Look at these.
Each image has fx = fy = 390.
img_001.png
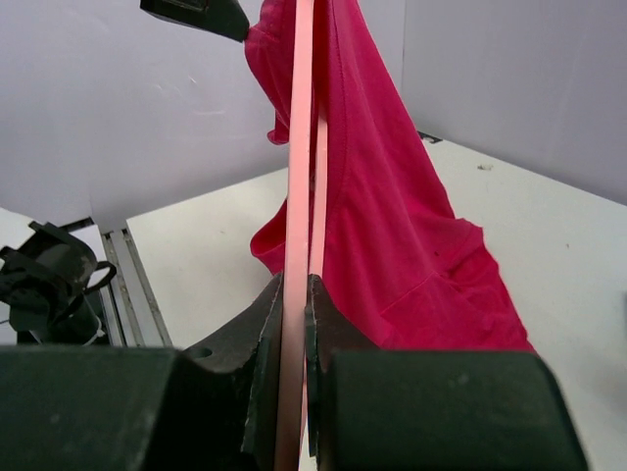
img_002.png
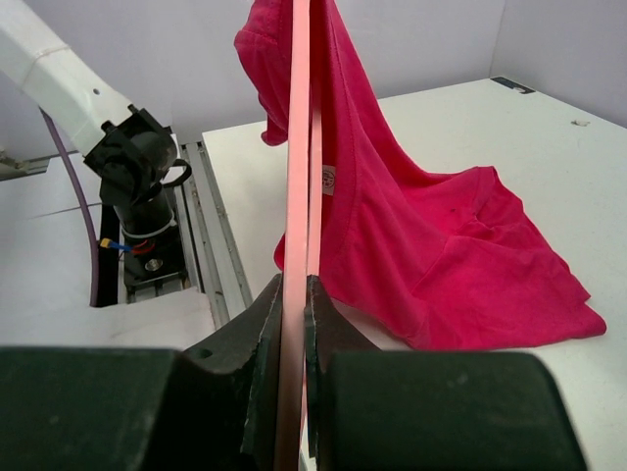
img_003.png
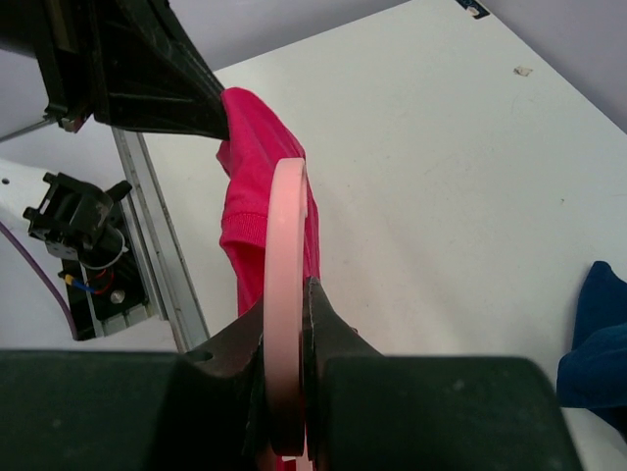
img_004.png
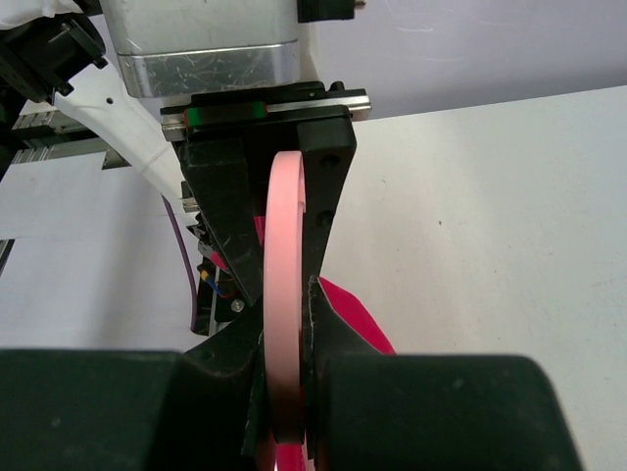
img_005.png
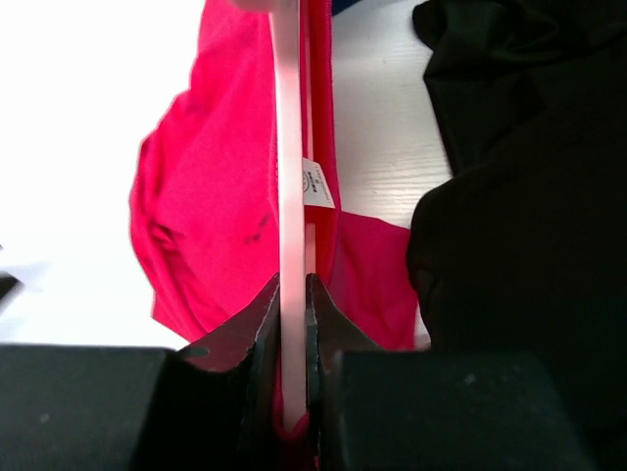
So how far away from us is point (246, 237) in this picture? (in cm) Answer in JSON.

{"value_cm": 34.2}

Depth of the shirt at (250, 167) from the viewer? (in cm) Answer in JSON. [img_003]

{"value_cm": 20.4}

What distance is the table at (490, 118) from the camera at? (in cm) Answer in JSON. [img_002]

{"value_cm": 72.7}

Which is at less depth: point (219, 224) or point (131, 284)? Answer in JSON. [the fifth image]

{"value": "point (219, 224)"}

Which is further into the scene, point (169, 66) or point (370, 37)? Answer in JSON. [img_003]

{"value": "point (370, 37)"}

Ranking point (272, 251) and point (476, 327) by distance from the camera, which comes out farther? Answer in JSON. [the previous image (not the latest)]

{"value": "point (476, 327)"}

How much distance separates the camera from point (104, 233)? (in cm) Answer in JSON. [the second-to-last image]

{"value_cm": 68.8}

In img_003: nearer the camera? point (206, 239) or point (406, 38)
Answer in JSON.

{"value": "point (206, 239)"}

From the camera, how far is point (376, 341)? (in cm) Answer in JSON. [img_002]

{"value_cm": 36.3}

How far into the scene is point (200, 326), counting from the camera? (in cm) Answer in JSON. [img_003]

{"value_cm": 50.7}

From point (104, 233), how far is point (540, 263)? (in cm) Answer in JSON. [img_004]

{"value_cm": 71.2}

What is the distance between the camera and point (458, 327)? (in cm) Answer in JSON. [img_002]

{"value_cm": 35.9}

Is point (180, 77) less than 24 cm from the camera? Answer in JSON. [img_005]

{"value": false}

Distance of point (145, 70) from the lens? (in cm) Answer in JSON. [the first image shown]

{"value_cm": 64.6}

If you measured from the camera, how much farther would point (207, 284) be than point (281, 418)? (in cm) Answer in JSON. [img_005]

{"value_cm": 24.1}

